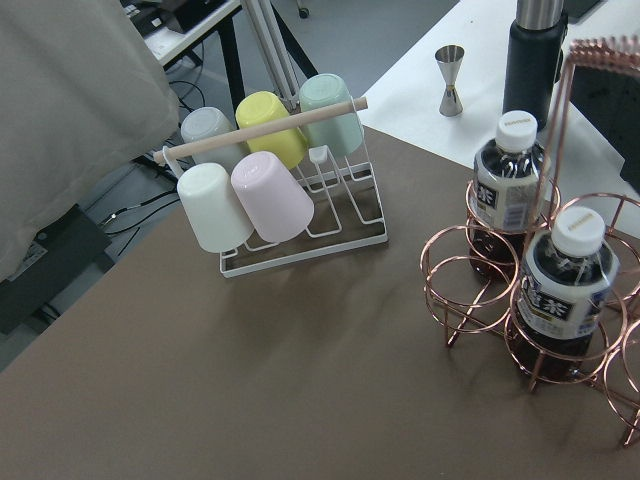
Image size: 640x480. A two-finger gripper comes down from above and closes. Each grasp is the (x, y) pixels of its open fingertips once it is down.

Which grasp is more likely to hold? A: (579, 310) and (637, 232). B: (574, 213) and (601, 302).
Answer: B

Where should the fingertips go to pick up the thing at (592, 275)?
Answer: [[518, 273], [620, 230]]

